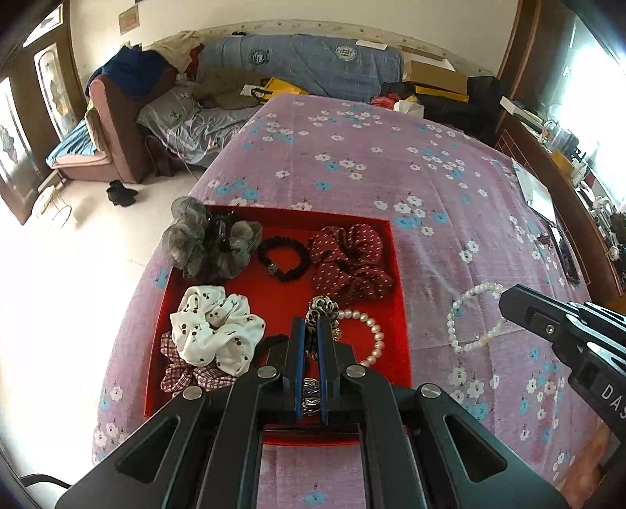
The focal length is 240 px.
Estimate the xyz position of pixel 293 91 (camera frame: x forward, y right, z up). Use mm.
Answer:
(1123, -105, 968)

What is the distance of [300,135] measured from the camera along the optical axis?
425mm

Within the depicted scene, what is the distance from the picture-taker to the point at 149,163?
1366 millimetres

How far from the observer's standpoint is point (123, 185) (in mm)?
1362

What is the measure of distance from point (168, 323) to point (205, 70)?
1.845 meters

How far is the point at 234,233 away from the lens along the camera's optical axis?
23.8cm

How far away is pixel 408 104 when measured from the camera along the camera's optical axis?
89.7 centimetres

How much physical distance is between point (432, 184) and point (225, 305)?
39.0cm

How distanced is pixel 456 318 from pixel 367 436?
0.257 m

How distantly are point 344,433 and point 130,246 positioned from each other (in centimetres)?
147.8

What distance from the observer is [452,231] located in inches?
12.78

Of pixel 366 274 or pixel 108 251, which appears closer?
pixel 366 274

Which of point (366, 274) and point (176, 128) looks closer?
point (366, 274)

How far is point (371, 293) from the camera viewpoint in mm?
235

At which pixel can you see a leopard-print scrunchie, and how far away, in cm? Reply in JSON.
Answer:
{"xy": [321, 309], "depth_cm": 13.2}

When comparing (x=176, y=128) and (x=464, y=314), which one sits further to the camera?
(x=176, y=128)

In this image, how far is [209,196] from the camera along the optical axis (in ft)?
1.020

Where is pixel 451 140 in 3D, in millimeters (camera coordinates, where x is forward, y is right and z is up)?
(502, 372, 323)
